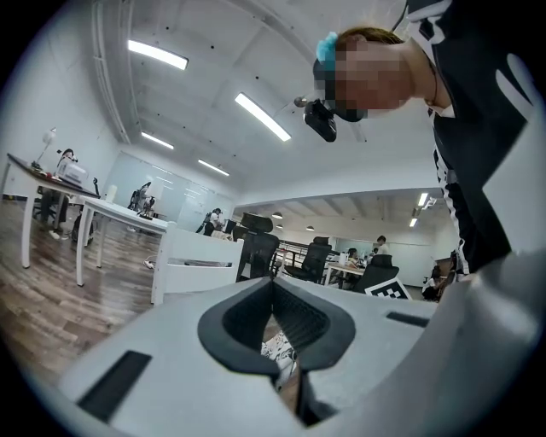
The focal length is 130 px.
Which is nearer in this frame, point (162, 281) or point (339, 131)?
point (162, 281)

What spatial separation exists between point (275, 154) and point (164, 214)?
14.085 ft

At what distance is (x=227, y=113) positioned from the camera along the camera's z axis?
105.18 inches

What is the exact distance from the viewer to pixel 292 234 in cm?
653.1

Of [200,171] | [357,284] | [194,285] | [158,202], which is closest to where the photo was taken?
[194,285]

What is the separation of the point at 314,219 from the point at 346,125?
4690 millimetres

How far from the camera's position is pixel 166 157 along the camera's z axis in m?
3.805

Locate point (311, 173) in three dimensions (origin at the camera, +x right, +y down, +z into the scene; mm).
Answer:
(1026, -1083, 3118)

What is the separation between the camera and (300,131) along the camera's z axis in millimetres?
2772

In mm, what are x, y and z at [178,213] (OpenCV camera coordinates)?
(-3524, -83, 4276)

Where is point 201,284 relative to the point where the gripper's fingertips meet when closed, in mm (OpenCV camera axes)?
(-283, 218, 326)

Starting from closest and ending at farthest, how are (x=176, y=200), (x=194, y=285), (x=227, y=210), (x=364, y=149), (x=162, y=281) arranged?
1. (x=162, y=281)
2. (x=194, y=285)
3. (x=364, y=149)
4. (x=176, y=200)
5. (x=227, y=210)

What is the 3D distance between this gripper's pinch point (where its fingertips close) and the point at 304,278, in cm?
203.3

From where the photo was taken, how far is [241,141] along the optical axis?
3.660 metres

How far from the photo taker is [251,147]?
386.8cm

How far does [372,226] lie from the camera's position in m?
5.384

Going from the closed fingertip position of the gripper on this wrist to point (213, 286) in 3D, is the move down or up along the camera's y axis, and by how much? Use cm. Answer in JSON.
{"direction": "down", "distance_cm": 24.7}

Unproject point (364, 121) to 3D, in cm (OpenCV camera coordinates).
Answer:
(180.3, -183.2, 183.4)

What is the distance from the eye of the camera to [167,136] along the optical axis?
11.181 feet

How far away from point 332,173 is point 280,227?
456.4 centimetres

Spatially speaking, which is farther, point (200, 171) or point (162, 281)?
point (200, 171)

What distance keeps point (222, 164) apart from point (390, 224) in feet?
26.802

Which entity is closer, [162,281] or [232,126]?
[162,281]

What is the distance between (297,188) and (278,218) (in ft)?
10.340

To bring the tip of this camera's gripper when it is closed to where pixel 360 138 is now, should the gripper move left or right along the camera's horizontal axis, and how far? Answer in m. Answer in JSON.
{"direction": "right", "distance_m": 1.875}

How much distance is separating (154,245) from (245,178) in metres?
4.566

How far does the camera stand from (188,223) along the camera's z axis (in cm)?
451.8
